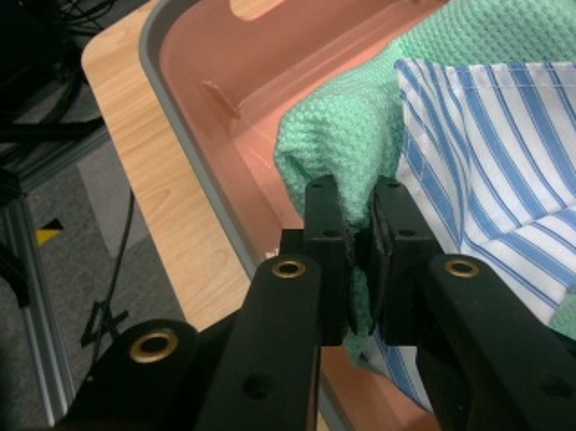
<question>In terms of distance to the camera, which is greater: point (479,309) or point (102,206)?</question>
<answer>Point (102,206)</answer>
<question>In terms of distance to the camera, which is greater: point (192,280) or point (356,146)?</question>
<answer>Point (192,280)</answer>
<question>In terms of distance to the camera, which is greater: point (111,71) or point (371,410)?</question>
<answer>Point (111,71)</answer>
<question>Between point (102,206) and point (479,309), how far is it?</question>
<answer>129.2cm</answer>
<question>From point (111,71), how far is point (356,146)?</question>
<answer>31.2cm</answer>
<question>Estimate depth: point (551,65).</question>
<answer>10.3cm</answer>
